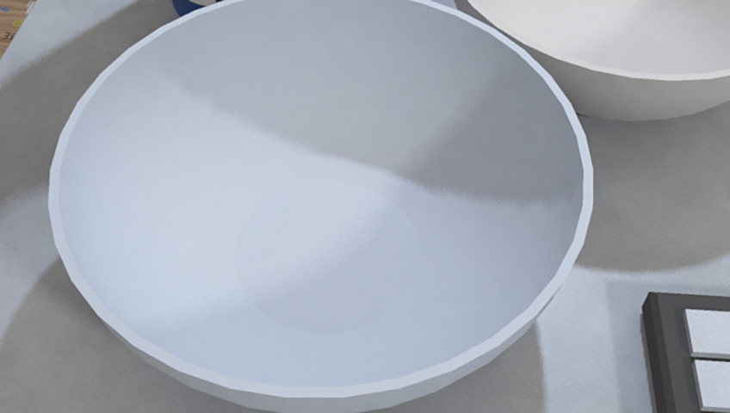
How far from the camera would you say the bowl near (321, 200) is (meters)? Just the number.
0.335
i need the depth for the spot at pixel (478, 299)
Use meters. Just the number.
0.296
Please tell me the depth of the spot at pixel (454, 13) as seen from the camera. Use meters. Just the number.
0.320
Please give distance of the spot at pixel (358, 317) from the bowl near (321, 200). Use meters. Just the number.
0.054
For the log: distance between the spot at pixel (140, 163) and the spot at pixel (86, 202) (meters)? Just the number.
0.034
